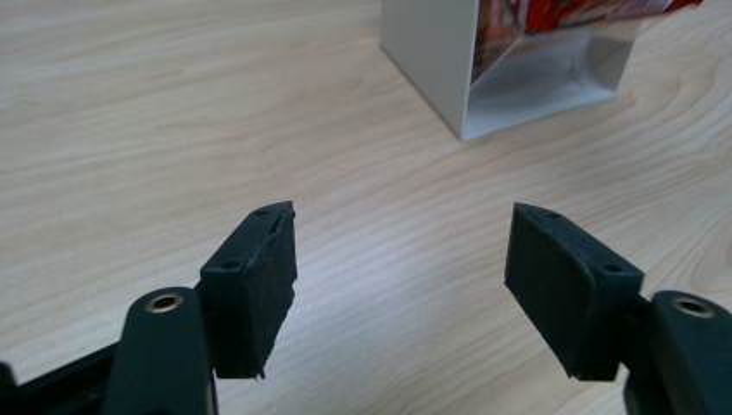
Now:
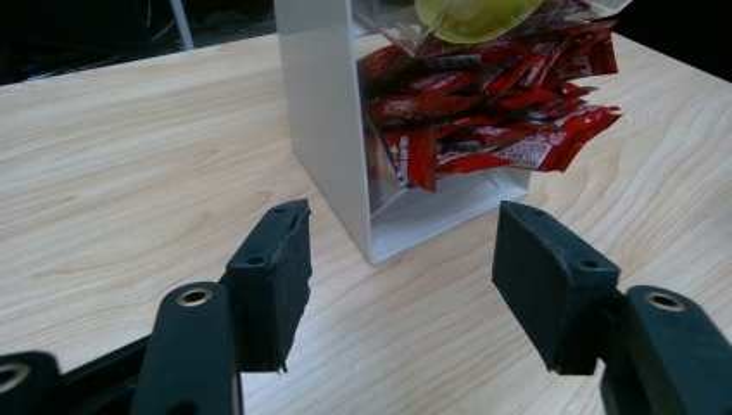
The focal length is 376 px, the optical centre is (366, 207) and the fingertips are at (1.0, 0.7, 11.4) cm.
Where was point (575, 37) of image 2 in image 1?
out of view
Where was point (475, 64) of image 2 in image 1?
out of view
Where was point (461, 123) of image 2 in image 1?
out of view
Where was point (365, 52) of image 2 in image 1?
out of view
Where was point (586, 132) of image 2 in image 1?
out of view
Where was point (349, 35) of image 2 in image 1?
out of view
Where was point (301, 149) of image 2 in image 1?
[389, 42]
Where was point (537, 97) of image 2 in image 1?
out of view
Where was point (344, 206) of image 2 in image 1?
[436, 90]
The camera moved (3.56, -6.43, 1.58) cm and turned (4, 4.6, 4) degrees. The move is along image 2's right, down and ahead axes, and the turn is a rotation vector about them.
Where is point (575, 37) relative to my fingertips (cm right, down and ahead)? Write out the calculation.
Match in image 1: out of view, so can't triangulate
Depth by eye ≈ 16.5 cm
Right of the camera ≈ 9.3 cm
Down from the camera ≈ -7.6 cm
From the fingertips = (right, down, depth) - fingertips = (9.3, -7.6, 16.5) - (1.0, 0.7, 11.4) = (8.3, -8.3, 5.1) cm
Would closing now pinch that exact spot? no
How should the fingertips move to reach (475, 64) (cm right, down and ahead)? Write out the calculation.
Match in image 1: out of view, so can't triangulate
Depth by eye ≈ 15.4 cm
Right of the camera = (x - centre x) × depth / focal length = (475 - 366) × 15.4 / 376 = 4.5 cm
Down from the camera = (y - centre y) × depth / focal length = (64 - 207) × 15.4 / 376 = -5.9 cm
From the fingertips = (right, down, depth) - fingertips = (4.5, -5.9, 15.4) - (1.0, 0.7, 11.4) = (3.5, -6.6, 4.0) cm
Would closing now pinch that exact spot? no
